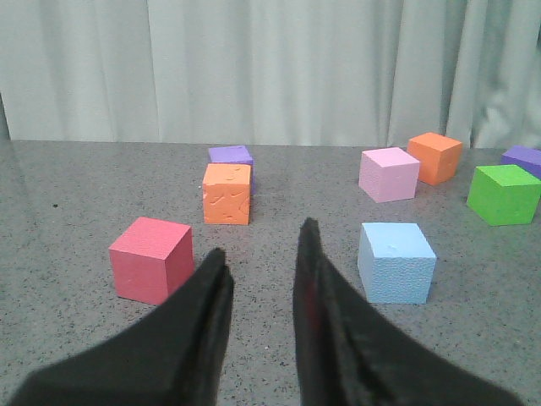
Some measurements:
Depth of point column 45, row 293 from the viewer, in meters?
0.435m

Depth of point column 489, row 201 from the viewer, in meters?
0.563m

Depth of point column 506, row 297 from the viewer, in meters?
0.440m

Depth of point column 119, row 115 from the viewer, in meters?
0.795m

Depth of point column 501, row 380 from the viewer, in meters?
0.349m

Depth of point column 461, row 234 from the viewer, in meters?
0.543m

